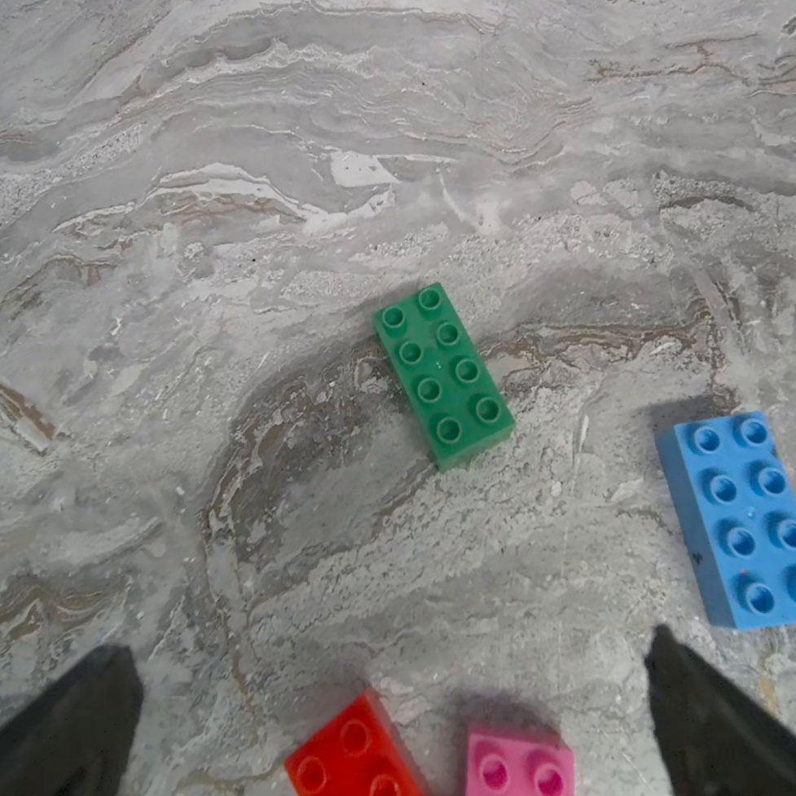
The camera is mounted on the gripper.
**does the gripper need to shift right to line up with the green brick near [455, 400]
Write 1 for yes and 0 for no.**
1

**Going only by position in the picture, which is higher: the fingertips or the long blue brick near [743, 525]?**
In the picture, the long blue brick near [743, 525] appears higher than the fingertips.

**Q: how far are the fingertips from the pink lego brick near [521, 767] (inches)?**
approx 4.0 in

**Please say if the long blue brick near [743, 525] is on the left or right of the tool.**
right

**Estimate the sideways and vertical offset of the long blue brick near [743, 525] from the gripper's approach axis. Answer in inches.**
Go 4.6 in right and 1.4 in down.

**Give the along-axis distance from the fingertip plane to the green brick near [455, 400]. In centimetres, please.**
11.8 cm more.

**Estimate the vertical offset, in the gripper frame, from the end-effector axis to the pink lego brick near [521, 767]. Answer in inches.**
Shift 3.4 in down.

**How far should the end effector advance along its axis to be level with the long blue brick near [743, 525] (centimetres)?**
It's 7.7 cm.

